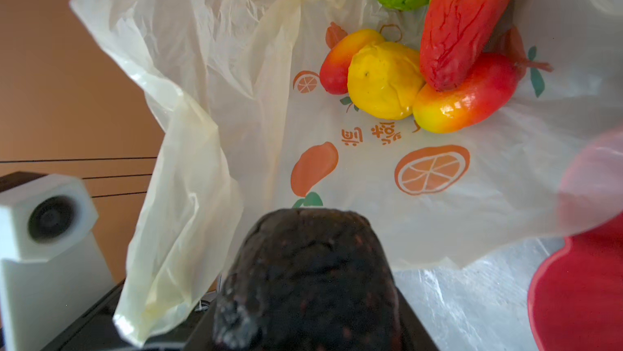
the yellow fruit at (x=384, y=77) width:
2.6 in
camera-nearest of the dark rough fruit at (x=281, y=313) and the yellow fruit at (x=384, y=77):
The dark rough fruit
